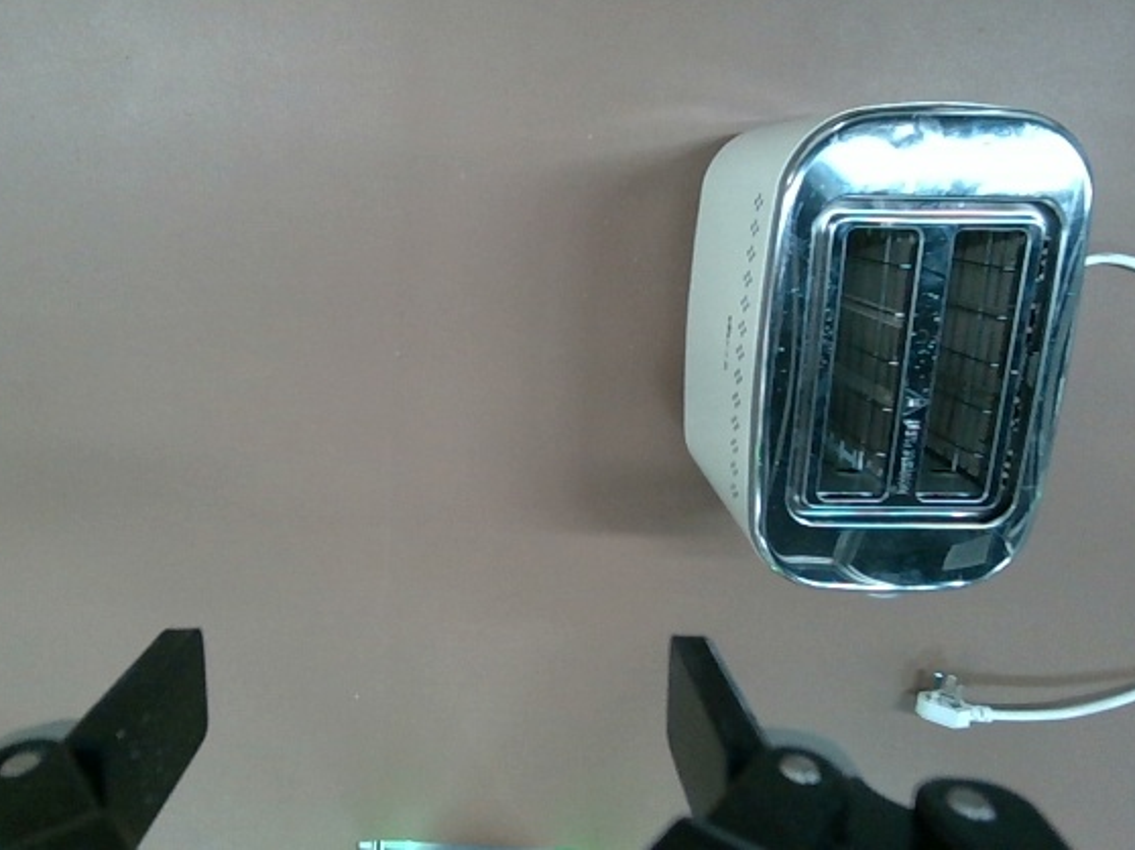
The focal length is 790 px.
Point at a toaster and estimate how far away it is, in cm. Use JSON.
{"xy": [889, 251], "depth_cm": 39.6}
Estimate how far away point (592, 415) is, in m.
0.583
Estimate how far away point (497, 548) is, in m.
0.606
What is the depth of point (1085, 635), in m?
0.621
